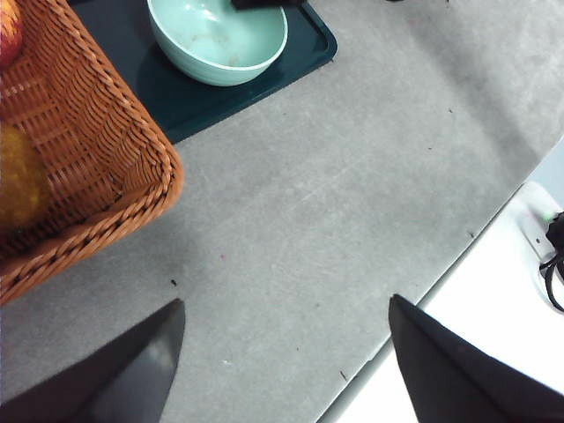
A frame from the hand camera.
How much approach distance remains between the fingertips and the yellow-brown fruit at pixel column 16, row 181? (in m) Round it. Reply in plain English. Only counting the approach direction, the yellow-brown fruit at pixel column 16, row 181 is forward of the fingertip plane by 0.13 metres.
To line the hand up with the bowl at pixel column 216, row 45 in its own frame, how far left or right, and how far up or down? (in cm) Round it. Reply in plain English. In the end effector's frame, pointing the fingers straight at the bowl at pixel column 216, row 45 calls for a shift of 7 centimetres left and 9 centimetres up.
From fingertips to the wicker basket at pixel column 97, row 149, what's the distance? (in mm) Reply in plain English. The straight-line distance between the gripper tips and the wicker basket at pixel column 97, row 149 is 245 millimetres.
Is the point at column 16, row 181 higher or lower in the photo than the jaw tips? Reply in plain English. The point at column 16, row 181 is higher in the photo.
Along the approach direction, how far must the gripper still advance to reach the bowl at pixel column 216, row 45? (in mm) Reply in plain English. Counting only the direction the gripper points, the bowl at pixel column 216, row 45 is ahead of the jaw tips by 321 millimetres.
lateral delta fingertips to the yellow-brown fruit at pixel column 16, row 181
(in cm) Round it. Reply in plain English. Seen from the wrist camera, the yellow-brown fruit at pixel column 16, row 181 is offset from the fingertips by 16 centimetres left.
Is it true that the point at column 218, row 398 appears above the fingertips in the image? No.
